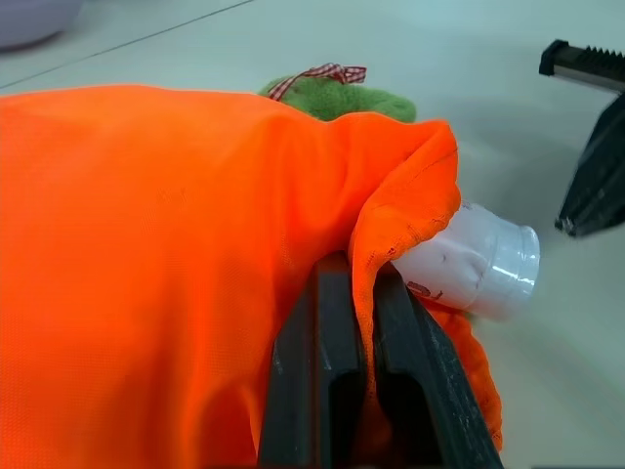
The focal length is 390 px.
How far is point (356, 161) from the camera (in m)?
0.098
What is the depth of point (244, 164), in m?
0.097
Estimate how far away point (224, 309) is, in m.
0.078
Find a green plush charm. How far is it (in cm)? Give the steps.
Pixel: (324, 92)
Endpoints: (261, 90), (394, 93)
Span in the image = √((394 − 261)² + (93 − 90)²) = 133 px
Physical span ≈ 6.6 cm
Distance = focal length × physical span ÷ span in the image = 390 × 6.6 ÷ 133 = 19.4 cm
